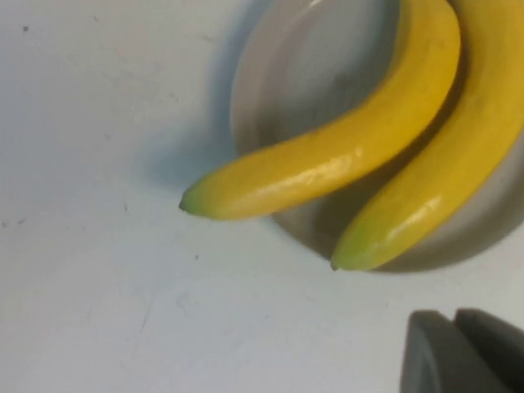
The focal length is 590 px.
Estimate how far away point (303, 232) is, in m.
0.349
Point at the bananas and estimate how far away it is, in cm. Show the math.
Pixel: (356, 147)
Opposite edges: (240, 218), (458, 26)
Size in the image = √((458 − 240)² + (218 − 26)²) = 290 px
Real size ≈ 14.8 cm
Distance from the camera = focal length × real size ÷ size in the image = 590 × 14.8 ÷ 290 = 30.1 cm
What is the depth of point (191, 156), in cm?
36.8
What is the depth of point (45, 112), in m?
0.377
